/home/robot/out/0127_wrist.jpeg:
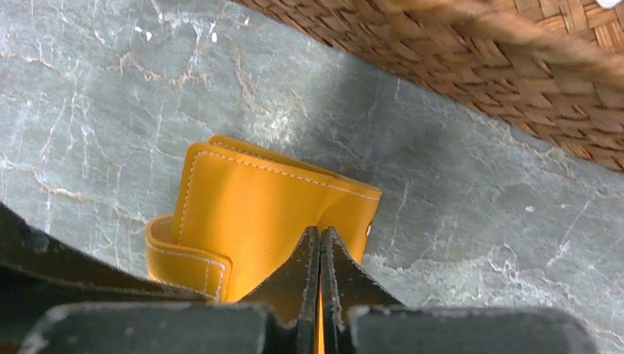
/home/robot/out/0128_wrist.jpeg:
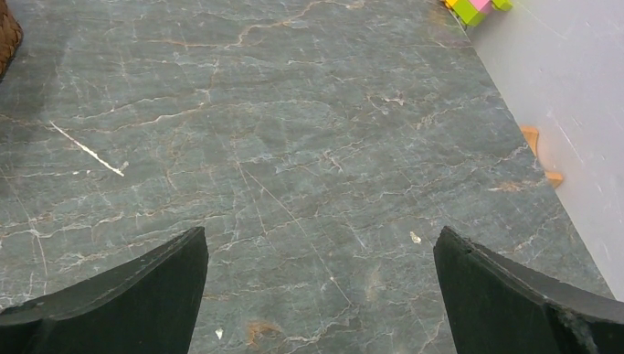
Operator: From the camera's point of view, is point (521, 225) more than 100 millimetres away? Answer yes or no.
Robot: Yes
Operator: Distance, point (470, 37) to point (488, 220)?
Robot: About 351 millimetres
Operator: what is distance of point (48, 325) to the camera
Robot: About 64 millimetres
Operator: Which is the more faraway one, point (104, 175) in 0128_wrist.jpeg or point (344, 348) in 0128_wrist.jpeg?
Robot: Point (104, 175) in 0128_wrist.jpeg
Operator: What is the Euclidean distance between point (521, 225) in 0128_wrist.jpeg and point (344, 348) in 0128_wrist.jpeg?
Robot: About 178 millimetres
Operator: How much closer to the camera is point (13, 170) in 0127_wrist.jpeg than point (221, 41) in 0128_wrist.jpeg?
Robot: 175 millimetres
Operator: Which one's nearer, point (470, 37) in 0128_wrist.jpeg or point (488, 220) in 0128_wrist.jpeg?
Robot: Point (488, 220) in 0128_wrist.jpeg
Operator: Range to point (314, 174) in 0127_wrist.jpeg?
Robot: About 149 millimetres
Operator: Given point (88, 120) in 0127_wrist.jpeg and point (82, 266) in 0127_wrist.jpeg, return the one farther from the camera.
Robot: Point (88, 120) in 0127_wrist.jpeg
